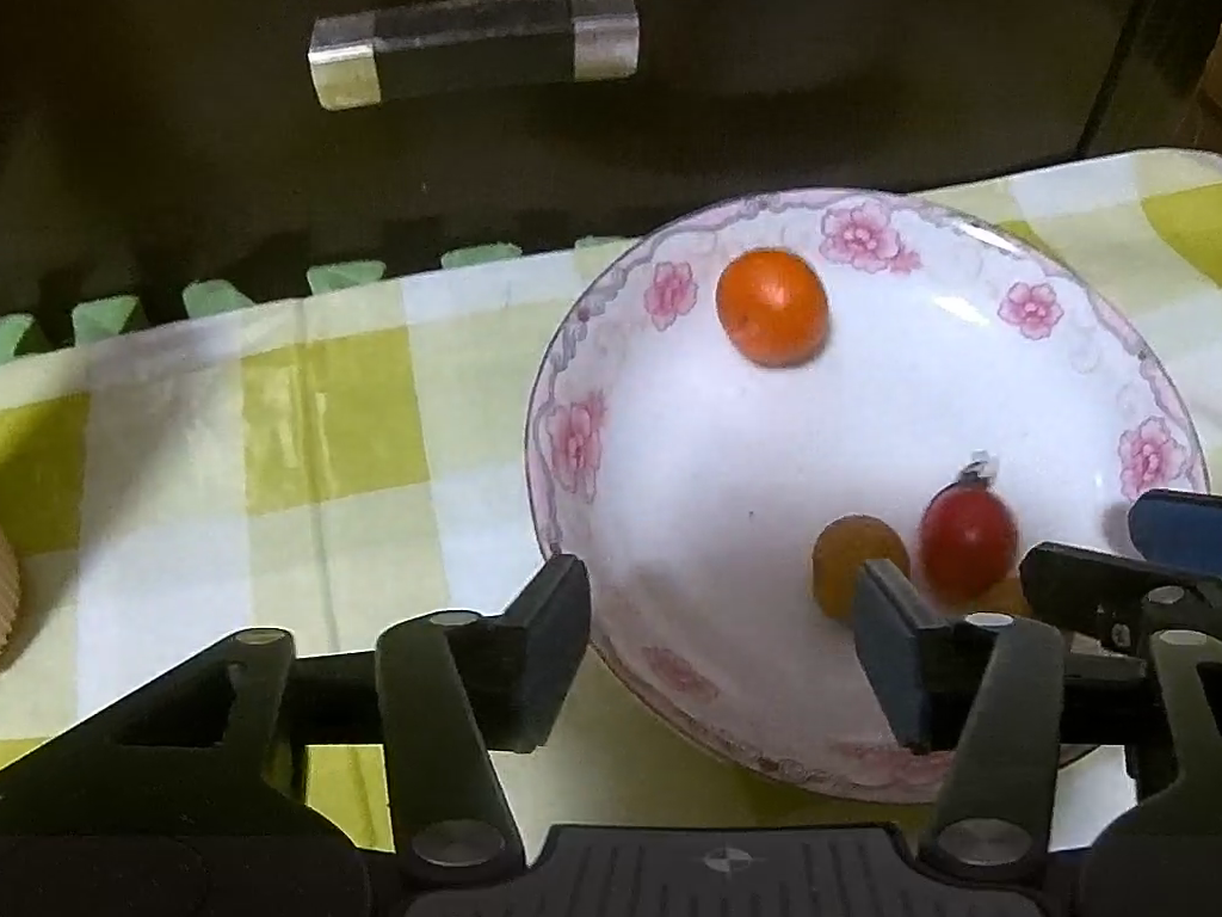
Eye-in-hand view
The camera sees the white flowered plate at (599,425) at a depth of 23.3 centimetres.
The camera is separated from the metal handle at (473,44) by 21.7 centimetres.
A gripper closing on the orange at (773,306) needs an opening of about 3.2 centimetres.
